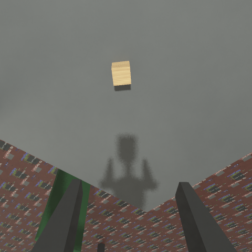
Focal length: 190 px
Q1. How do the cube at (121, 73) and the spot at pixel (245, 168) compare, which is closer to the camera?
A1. the cube at (121, 73)

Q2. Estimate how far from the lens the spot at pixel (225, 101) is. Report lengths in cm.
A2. 31.7 centimetres

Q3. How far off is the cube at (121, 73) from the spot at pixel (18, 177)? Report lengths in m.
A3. 1.953 metres

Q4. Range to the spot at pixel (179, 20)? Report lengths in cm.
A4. 24.5 centimetres

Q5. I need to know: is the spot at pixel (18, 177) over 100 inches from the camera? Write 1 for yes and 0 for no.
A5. 0

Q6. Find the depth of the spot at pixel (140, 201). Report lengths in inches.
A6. 18.9 inches

